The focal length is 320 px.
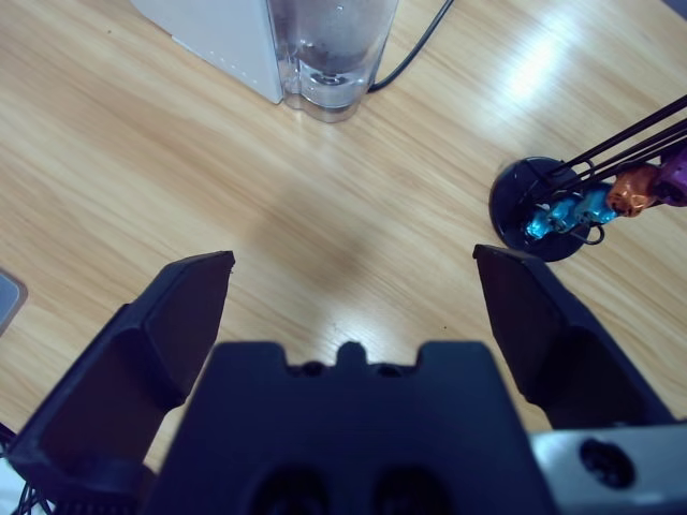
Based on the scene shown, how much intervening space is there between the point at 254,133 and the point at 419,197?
0.572ft

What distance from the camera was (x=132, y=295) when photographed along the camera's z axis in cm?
28.3

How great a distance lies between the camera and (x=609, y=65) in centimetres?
36.2

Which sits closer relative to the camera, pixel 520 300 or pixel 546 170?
pixel 520 300

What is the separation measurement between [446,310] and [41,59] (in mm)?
469

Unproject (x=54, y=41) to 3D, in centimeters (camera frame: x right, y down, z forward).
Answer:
(-29.5, -22.8, 29.8)

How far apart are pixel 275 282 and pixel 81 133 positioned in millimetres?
230

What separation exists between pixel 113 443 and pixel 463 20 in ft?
1.488

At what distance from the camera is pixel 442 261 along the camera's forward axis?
320 mm

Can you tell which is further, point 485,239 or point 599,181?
point 485,239

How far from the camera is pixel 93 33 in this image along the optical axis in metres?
0.303

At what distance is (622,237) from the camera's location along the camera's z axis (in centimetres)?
34.3

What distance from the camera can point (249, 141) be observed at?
310 millimetres

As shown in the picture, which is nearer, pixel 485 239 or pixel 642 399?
pixel 642 399

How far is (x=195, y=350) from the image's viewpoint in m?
0.094

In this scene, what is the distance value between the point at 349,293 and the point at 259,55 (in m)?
0.213

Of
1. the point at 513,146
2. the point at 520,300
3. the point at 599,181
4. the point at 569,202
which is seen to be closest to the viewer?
the point at 520,300

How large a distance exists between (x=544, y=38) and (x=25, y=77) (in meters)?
0.546

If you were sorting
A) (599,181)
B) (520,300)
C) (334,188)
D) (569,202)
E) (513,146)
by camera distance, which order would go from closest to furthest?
(520,300), (599,181), (569,202), (334,188), (513,146)

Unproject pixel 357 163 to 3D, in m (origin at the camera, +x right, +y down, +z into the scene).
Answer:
(0.006, -0.108, 0.320)

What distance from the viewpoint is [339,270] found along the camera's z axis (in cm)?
30.8

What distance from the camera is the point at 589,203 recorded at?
23.6cm

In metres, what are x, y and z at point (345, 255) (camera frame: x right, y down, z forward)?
(-0.007, -0.015, 0.310)
